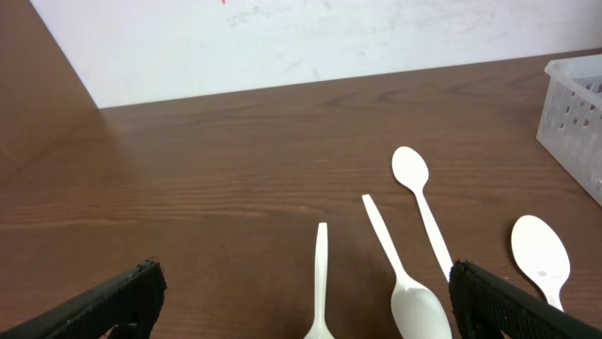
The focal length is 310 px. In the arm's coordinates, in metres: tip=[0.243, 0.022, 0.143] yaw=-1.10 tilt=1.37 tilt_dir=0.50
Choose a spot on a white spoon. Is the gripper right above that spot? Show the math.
White spoon: at (410, 169)
Spot straight below the gripper: below the picture
Error right in the picture: about 0.103 m
Error up in the picture: about 0.222 m
Picture right, in the arm's axes = (cos(yaw), sin(yaw)) = (cos(-1.10), sin(-1.10)) = (0.454, -0.891)
Picture up, in the arm's axes = (-sin(yaw), cos(yaw)) = (0.891, 0.454)
Move = error right * picture right + error up * picture up = 0.103 * (0.454, -0.891) + 0.222 * (0.891, 0.454) = (0.245, 0.009) m
Goal = tip + move = (0.243, 0.022) + (0.245, 0.009) = (0.488, 0.031) m
Length of the move = sqrt(0.245^2 + 0.009^2) = 0.245 m
Lined up (within 0.02 m)? 0.245 >= 0.02, so no
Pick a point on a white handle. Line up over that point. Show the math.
White handle: at (439, 249)
Spot straight below the gripper: below the picture
Error right in the picture: about 0.101 m
Error up in the picture: about 0.117 m
Picture right, in the arm's axes = (cos(yaw), sin(yaw)) = (cos(-1.10), sin(-1.10)) = (0.454, -0.891)
Picture up, in the arm's axes = (-sin(yaw), cos(yaw)) = (0.891, 0.454)
Move = error right * picture right + error up * picture up = 0.101 * (0.454, -0.891) + 0.117 * (0.891, 0.454) = (0.150, -0.037) m
Goal = tip + move = (0.243, 0.022) + (0.150, -0.037) = (0.393, -0.015) m
Length of the move = sqrt(0.150^2 + (-0.037)^2) = 0.154 m
Lined up before the move (within 0.02 m)? 0.154 >= 0.02, so no
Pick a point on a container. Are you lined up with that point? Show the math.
Container: at (569, 131)
Spot straight below the gripper: below the picture
Error right in the picture: about 0.253 m
Error up in the picture: about 0.209 m
Picture right, in the arm's axes = (cos(yaw), sin(yaw)) = (cos(-1.10), sin(-1.10)) = (0.454, -0.891)
Picture up, in the arm's axes = (-sin(yaw), cos(yaw)) = (0.891, 0.454)
Move = error right * picture right + error up * picture up = 0.253 * (0.454, -0.891) + 0.209 * (0.891, 0.454) = (0.301, -0.131) m
Goal = tip + move = (0.243, 0.022) + (0.301, -0.131) = (0.544, -0.109) m
Length of the move = sqrt(0.301^2 + (-0.131)^2) = 0.328 m
Lined up (within 0.02 m)? 0.328 >= 0.02, so no
